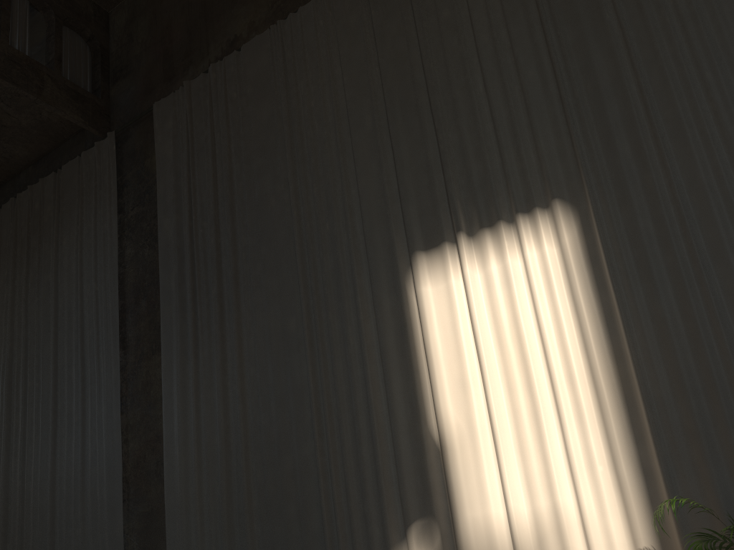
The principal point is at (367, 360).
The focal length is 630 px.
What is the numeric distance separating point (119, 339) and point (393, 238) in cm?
509

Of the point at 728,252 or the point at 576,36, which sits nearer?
the point at 728,252

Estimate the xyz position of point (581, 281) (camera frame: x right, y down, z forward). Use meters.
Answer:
(2.05, -0.75, 6.00)

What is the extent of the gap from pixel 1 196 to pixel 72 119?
347 cm

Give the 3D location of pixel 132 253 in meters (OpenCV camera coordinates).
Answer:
(-3.77, -1.72, 10.12)

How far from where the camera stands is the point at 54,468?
9.91m

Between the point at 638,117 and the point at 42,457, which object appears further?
the point at 42,457

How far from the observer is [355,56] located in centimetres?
810

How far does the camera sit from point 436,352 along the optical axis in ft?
21.9

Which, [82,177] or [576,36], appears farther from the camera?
[82,177]

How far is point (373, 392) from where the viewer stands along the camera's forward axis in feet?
23.0

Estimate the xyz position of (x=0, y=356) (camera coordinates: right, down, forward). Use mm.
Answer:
(-6645, -69, 11418)

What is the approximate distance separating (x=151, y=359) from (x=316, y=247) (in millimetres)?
3301

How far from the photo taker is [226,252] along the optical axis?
8763mm

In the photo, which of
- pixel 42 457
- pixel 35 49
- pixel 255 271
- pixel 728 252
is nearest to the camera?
pixel 728 252

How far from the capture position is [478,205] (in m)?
6.74

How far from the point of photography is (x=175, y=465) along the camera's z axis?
8.51m

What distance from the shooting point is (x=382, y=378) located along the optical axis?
23.3 feet

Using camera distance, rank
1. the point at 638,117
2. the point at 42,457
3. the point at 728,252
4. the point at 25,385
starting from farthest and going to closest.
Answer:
1. the point at 25,385
2. the point at 42,457
3. the point at 638,117
4. the point at 728,252

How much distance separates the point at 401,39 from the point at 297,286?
130 inches

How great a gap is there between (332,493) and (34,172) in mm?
9450

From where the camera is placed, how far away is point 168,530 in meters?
8.33

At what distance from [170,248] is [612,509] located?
7.05 m
